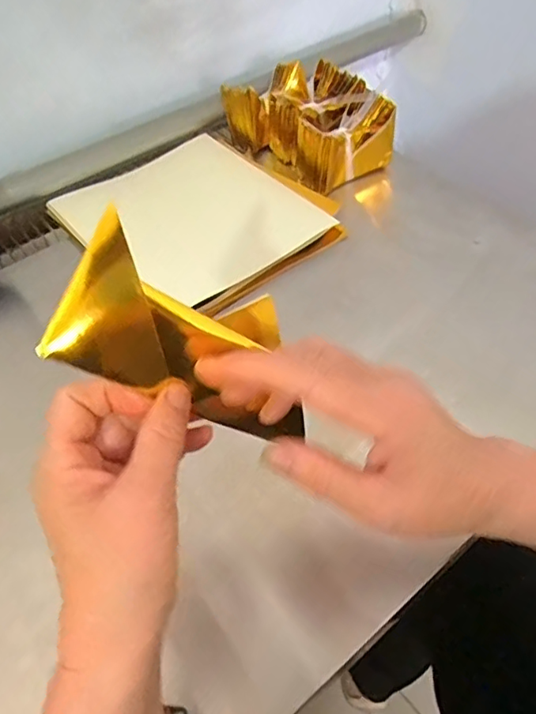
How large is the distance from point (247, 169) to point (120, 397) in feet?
1.435

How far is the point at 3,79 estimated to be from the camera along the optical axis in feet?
1.910

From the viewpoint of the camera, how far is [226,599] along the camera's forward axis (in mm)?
475

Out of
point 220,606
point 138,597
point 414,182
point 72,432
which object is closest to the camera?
point 138,597

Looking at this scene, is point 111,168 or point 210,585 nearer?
point 210,585

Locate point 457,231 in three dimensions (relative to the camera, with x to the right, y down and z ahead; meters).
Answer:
(0.195, -0.129, 0.560)

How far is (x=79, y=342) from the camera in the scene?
0.247 metres

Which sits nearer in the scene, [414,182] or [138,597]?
[138,597]

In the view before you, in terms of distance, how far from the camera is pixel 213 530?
0.481 meters

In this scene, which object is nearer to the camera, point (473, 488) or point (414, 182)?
point (473, 488)

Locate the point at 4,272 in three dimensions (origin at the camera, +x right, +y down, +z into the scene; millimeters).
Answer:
(-284, -91, 585)

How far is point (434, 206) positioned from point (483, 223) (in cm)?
5.7

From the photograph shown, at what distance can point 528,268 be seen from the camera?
509 mm

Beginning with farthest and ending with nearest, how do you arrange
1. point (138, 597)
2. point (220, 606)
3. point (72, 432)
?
point (220, 606) > point (72, 432) > point (138, 597)

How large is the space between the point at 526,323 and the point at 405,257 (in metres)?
0.133

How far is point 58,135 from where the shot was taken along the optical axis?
25.21 inches

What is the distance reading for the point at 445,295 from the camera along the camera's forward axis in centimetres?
50.5

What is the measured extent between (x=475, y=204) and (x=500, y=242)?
0.080m

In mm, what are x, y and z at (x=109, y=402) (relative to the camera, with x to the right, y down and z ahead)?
(-78, 22, 268)

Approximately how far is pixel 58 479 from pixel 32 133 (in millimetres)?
522

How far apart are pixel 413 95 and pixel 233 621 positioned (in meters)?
0.818

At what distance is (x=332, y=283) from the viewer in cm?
53.3

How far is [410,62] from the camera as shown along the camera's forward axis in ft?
2.749
